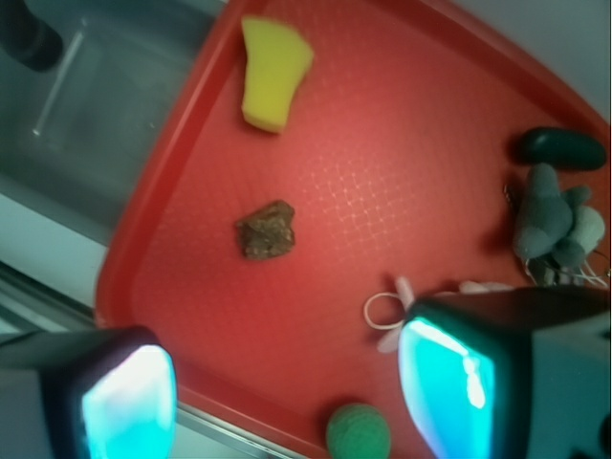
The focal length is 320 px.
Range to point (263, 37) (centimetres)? 18.5 centimetres
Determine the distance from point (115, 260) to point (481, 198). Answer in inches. 9.7 inches
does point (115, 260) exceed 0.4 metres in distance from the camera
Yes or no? no
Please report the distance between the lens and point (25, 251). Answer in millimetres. 210 millimetres
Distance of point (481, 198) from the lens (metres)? 0.215 metres
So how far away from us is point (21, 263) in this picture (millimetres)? 211 millimetres
